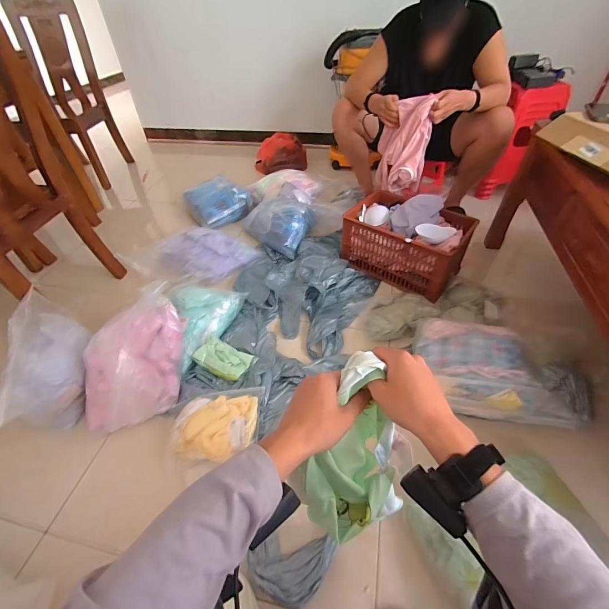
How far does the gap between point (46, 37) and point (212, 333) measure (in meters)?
2.161

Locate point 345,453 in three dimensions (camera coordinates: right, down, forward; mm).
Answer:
(56, 202, 436)

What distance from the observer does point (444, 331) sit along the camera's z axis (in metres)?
1.054

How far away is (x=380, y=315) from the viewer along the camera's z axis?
1.167 metres

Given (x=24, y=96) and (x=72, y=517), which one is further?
(x=24, y=96)

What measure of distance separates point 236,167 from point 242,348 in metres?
1.776

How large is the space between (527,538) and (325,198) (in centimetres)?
175.4

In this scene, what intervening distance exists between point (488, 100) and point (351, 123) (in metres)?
0.563

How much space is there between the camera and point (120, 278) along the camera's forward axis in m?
1.443

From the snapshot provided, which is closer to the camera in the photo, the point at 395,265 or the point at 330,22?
the point at 395,265

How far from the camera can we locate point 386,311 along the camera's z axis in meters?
1.196

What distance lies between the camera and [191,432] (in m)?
0.901

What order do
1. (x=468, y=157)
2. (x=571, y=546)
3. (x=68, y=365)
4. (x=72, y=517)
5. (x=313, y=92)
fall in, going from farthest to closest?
1. (x=313, y=92)
2. (x=468, y=157)
3. (x=68, y=365)
4. (x=72, y=517)
5. (x=571, y=546)

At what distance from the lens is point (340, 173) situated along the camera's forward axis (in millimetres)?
2231

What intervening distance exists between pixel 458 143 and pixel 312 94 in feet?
4.605

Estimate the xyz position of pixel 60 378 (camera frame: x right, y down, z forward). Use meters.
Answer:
(-0.689, 0.209, 0.910)

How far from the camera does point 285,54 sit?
2293 millimetres

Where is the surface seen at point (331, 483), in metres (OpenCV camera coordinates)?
(0.038, 0.253, 0.454)

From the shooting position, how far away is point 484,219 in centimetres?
187.4

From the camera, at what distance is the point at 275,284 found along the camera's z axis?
137.7cm

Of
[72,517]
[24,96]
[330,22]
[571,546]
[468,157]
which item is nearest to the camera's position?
[571,546]

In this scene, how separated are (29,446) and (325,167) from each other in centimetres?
210.6

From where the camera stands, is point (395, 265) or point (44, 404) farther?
point (395, 265)
